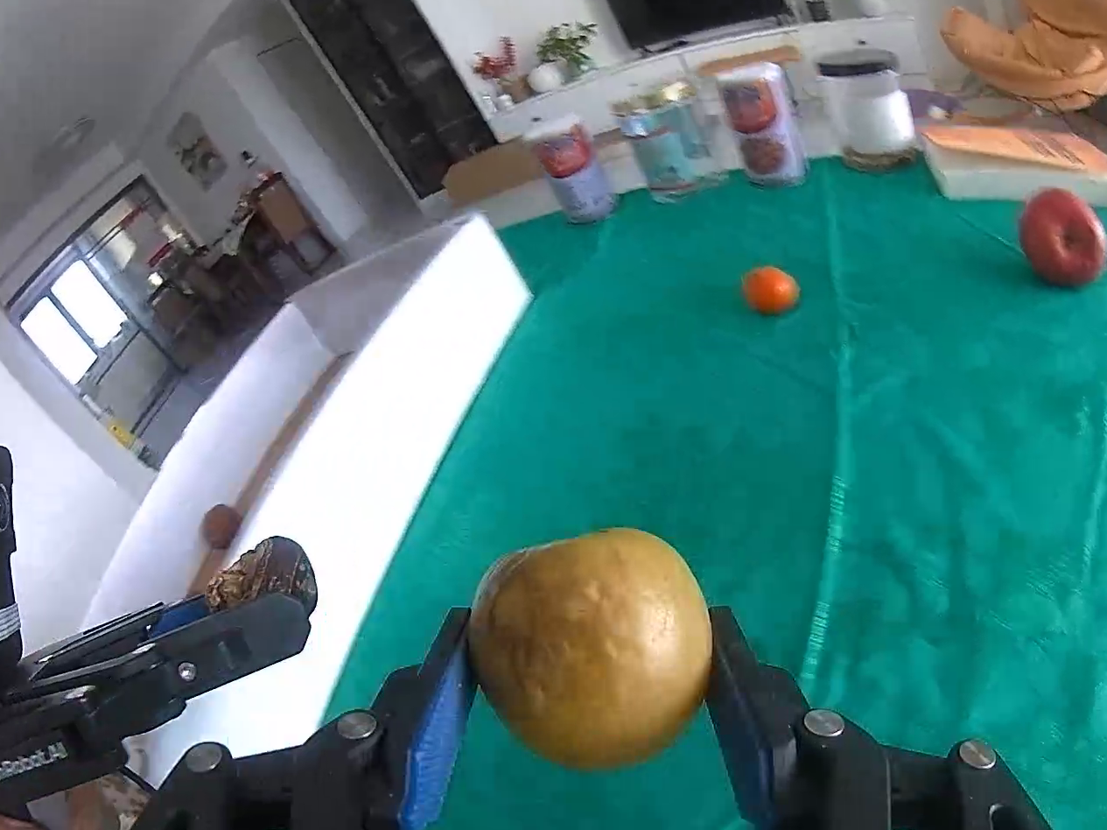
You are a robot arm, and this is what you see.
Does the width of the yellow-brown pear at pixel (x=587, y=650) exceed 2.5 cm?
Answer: Yes.
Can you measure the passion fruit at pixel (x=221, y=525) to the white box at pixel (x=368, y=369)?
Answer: About 268 mm apart.
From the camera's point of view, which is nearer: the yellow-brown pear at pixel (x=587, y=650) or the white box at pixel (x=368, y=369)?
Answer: I'd say the yellow-brown pear.
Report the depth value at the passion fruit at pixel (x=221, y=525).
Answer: I'd say 442 mm.
